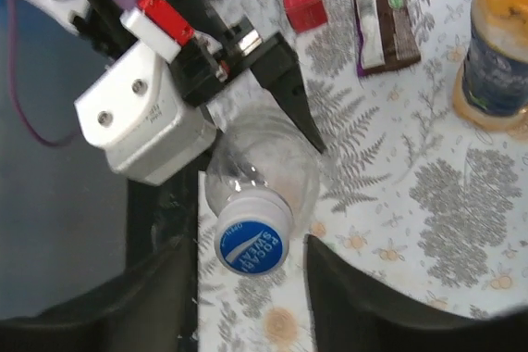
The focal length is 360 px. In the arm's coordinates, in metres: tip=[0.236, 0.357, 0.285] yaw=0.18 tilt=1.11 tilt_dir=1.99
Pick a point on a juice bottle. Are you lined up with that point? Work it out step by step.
Juice bottle: pixel (500, 78)
Going straight down, the gripper lands at: (245, 244)
Error right in the picture ≈ 0.121 m
Error up in the picture ≈ 0.111 m
Picture right, in the arm's axes = (cos(yaw), sin(yaw)) = (cos(0.18), sin(0.18)) = (0.984, 0.179)
Picture up, in the arm's axes = (-sin(yaw), cos(yaw)) = (-0.179, 0.984)
Move = error right × picture right + error up × picture up = 0.121 × (0.984, 0.179) + 0.111 × (-0.179, 0.984) = (0.099, 0.131) m
Target = tip + move = (0.236, 0.357) + (0.099, 0.131) = (0.335, 0.488) m
Distance to move = √(0.099² + 0.131²) = 0.164 m
Lined up (within 0.02 m)? 0.164 ≥ 0.02, so no
